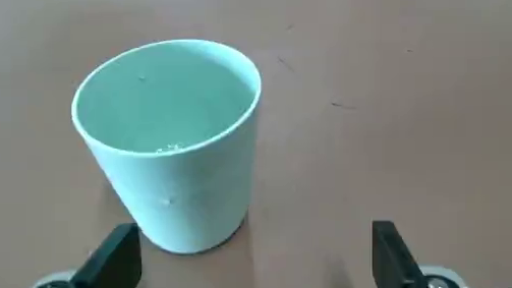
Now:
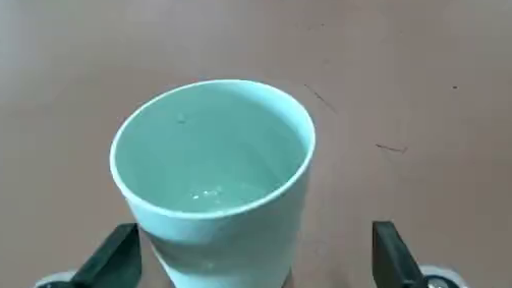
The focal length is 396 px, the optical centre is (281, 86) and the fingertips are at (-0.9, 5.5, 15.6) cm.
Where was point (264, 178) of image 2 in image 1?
[219, 126]
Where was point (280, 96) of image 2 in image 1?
[233, 53]
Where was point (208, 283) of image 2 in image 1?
[165, 220]
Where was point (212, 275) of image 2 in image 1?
[168, 212]
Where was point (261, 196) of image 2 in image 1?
[210, 137]
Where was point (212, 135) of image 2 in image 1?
[171, 91]
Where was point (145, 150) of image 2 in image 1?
[106, 104]
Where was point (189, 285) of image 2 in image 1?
[148, 221]
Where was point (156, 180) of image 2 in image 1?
[118, 132]
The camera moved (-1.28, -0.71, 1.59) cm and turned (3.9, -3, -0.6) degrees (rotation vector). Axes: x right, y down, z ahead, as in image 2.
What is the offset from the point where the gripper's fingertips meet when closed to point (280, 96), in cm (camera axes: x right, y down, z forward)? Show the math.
In image 1: (233, 53)
Lens distortion: small
With the camera's turn undone = (233, 53) rotated by (-3.9, 3, 0.6) degrees = (254, 80)
Disparity in x = 254 - 280 = -26 px
Pixels from centre = 254 - 281 = -27 px
Depth = (focal length × move right - pixels from centre × move ahead) / disparity = (396 × (-1.28) - (-27) × 1.59) / (-26) = (-506.88 - (-42.93)) / (-26) = -463.95 / (-26) = 17.8 cm
Right of the camera = (x - centre x) × depth / focal length = (280 - 281) × 17.8 / 396 = 0.0 cm
Down from the camera = (y - centre y) × depth / focal length = (96 - 86) × 17.8 / 396 = 0.4 cm
Offset = (right, down, depth) - fingertips = (0.0, 0.4, 17.8) - (-0.9, 5.5, 15.6) = (0.9, -5.1, 2.2) cm
Between the fingers? no
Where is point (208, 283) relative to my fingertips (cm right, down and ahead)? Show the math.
In image 1: (165, 220)
Lens distortion: small
With the camera's turn undone = (165, 220) rotated by (-3.9, 3, 0.6) degrees = (183, 248)
Disparity in y = 248 - 283 = -35 px
Pixels from centre = 248 - 86 = 162 px
Depth = (focal length × move down - pixels from centre × move ahead) / disparity = (396 × (-0.71) - 162 × 1.59) / (-35) = (-281.16 - 257.58) / (-35) = -538.74 / (-35) = 15.4 cm
Right of the camera ≈ -2.9 cm
Down from the camera ≈ 7.8 cm
Offset = (right, down, depth) - fingertips = (-2.9, 7.8, 15.4) - (-0.9, 5.5, 15.6) = (-2.0, 2.3, -0.2) cm
Between the fingers? no
